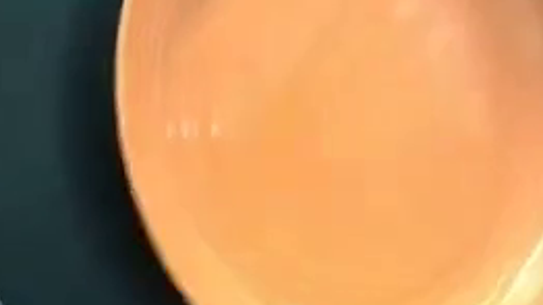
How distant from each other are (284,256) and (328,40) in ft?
0.320

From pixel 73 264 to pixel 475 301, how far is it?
0.181 meters

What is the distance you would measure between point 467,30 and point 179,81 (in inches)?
6.28

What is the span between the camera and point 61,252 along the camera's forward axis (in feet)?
0.802

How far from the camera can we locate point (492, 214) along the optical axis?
0.337m

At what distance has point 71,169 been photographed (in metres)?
0.251

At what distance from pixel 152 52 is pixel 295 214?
0.305 ft

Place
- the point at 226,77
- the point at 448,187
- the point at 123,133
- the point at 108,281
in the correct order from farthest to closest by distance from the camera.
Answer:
the point at 448,187 → the point at 226,77 → the point at 108,281 → the point at 123,133

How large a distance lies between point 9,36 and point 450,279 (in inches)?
8.54

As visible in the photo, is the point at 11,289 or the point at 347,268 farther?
the point at 347,268

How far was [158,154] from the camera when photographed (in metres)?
0.241

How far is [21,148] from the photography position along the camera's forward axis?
9.54 inches

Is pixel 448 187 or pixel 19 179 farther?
pixel 448 187

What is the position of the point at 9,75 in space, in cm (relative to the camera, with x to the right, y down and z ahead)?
(-9.8, -2.9, 24.4)

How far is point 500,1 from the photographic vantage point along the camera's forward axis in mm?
355

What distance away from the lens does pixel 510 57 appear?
1.174ft

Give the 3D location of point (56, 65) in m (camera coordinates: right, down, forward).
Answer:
(-0.082, -0.033, 0.254)

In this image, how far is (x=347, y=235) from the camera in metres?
0.301

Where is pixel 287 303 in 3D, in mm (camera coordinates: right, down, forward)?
(6, 61, 267)

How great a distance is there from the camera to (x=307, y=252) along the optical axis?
0.949 ft

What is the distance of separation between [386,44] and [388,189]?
67 millimetres

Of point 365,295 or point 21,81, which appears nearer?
point 21,81

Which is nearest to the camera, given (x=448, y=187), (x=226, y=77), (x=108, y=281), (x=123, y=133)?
(x=123, y=133)
